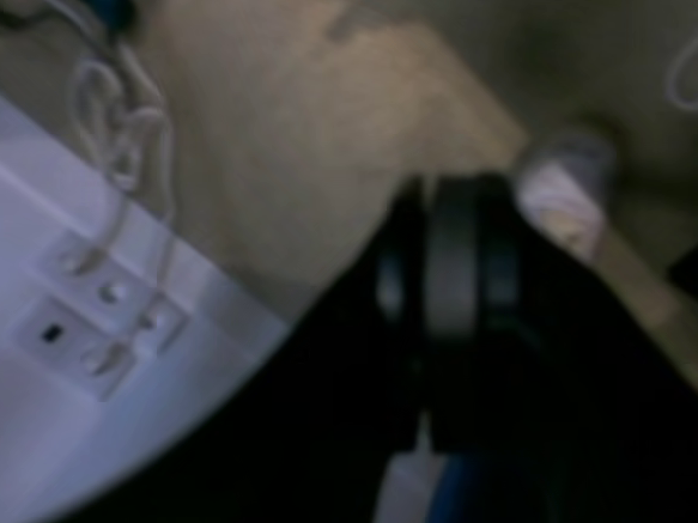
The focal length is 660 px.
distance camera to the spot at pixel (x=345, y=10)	61.9 cm.
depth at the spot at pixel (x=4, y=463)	94.6 cm.
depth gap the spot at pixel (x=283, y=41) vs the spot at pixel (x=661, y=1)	18.7 cm.
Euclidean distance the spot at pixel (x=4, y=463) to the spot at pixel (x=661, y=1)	95.2 cm.
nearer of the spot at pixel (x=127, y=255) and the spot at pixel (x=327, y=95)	The spot at pixel (x=327, y=95).
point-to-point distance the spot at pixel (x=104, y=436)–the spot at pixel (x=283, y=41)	60.5 cm.
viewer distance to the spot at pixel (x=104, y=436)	96.9 cm.
